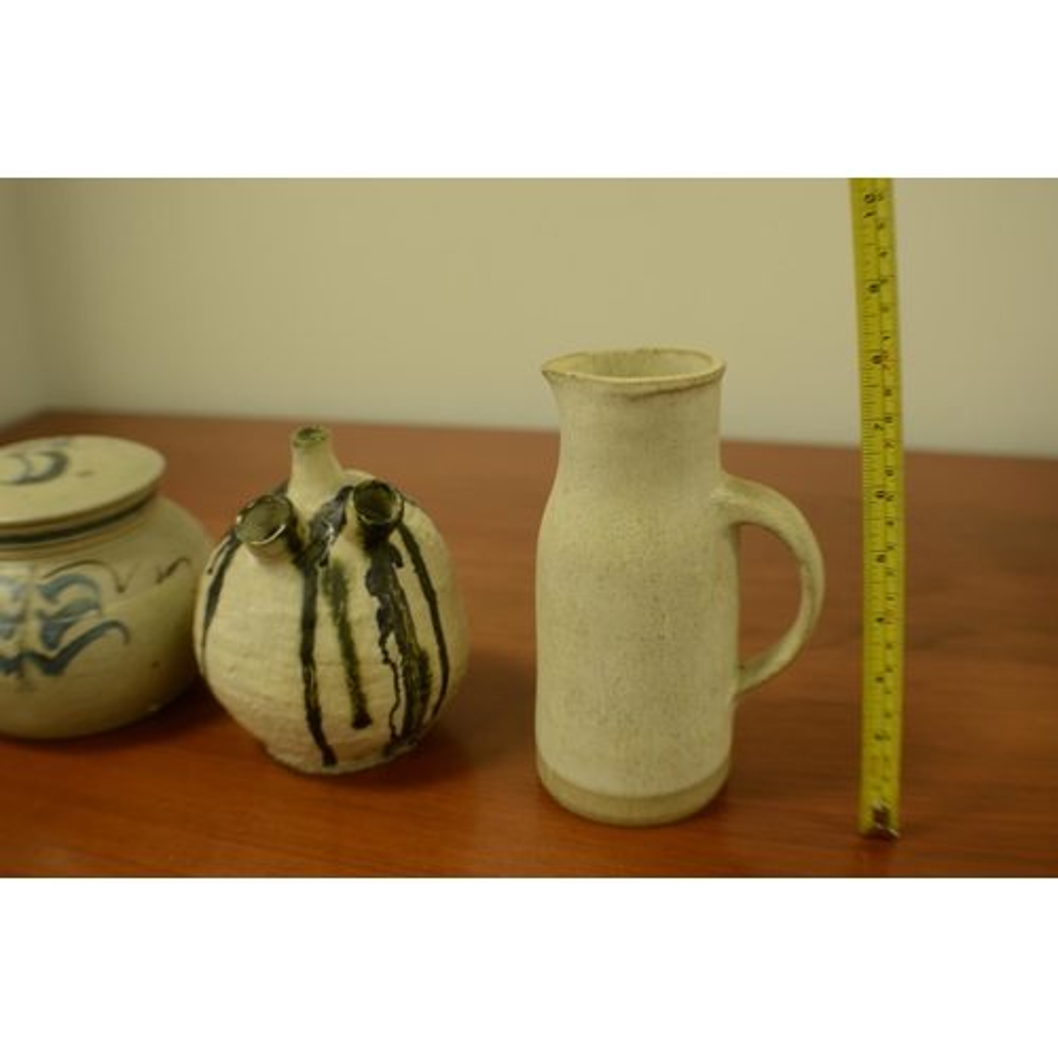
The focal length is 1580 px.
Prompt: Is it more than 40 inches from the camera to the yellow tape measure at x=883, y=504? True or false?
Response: False

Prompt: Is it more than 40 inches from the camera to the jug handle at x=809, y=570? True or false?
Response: False

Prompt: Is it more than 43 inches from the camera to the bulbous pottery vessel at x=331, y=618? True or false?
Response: False

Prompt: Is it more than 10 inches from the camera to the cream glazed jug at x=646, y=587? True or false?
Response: True

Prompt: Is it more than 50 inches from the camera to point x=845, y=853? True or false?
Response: False

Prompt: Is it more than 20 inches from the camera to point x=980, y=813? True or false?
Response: True

